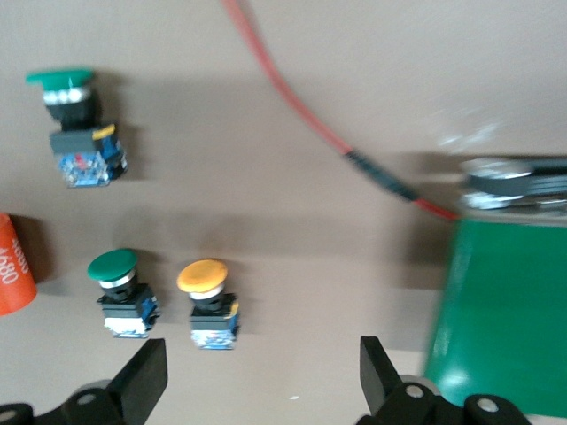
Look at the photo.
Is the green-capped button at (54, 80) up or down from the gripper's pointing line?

Up

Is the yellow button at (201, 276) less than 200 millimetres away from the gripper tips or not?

Yep

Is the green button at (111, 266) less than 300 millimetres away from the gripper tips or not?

Yep

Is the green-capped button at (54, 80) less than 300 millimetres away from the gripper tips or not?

Yep

